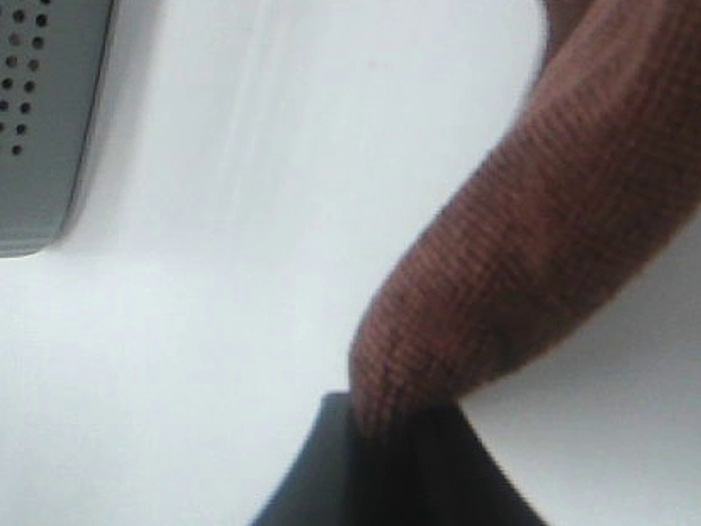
Find the distance between the spot at [294, 336] and the camera. Answer: 0.317 metres
Which is at less depth: the spot at [12, 241] or the spot at [201, 51]? Answer: The spot at [201, 51]
Estimate the camera's range to the spot at [213, 106]. Answer: 0.342 metres
Depth comparison between the spot at [292, 414] and the spot at [39, 95]: which is farther? Answer: The spot at [39, 95]
Along the viewing direction, how far away is the spot at [316, 272]? Answer: 0.307 metres
